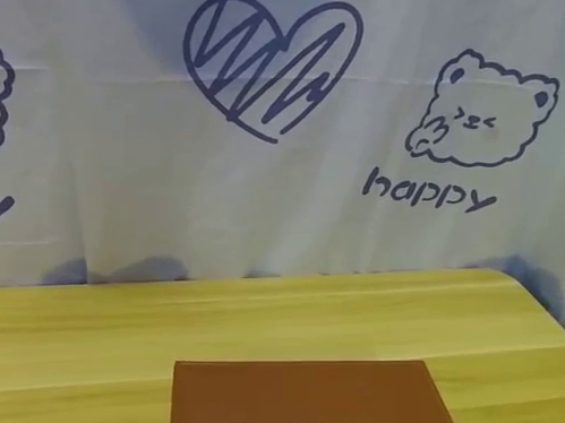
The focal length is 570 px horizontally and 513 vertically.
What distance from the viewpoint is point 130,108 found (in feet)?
1.936

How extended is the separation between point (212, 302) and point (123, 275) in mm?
128

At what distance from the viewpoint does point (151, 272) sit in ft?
2.377

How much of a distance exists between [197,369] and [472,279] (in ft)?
1.590

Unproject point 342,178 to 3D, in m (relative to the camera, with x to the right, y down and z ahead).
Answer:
(0.074, -0.045, 0.698)

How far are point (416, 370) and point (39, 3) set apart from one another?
49.1 cm

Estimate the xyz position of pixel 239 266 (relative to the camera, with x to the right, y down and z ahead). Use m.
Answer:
(-0.057, 0.080, 0.752)

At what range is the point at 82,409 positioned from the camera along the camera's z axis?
51.0 cm

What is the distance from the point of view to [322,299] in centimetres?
70.4

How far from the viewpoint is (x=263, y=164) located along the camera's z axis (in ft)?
2.180

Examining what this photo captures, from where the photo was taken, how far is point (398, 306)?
0.709 meters

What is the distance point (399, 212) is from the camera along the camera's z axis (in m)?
0.762

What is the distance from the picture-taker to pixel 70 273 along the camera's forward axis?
0.700 m

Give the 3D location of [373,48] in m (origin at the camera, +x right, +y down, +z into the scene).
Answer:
(0.096, -0.190, 0.614)

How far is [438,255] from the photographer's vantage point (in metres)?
0.829
